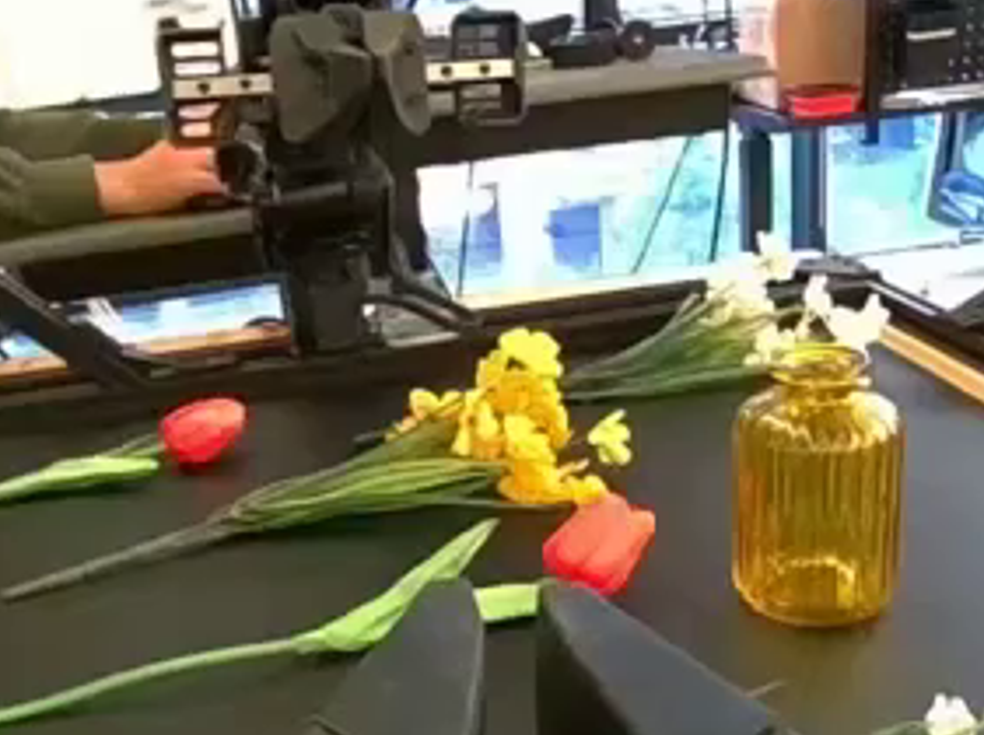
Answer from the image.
> Hooking the yellow vase and towing it rightward across the picture would take it which way, away from the centre or toward the centre?
away from the centre
> If the photo were mistakenly rotated 180 degrees and then flipped left-to-right, which side of centre would the yellow vase be on, right or left?
right
